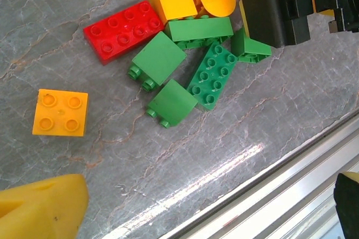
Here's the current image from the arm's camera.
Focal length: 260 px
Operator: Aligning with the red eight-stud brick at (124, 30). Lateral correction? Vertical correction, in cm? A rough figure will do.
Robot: Translate 7cm to the left and 2cm up.
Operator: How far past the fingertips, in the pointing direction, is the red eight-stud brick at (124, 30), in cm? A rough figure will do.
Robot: 15cm from the fingertips.
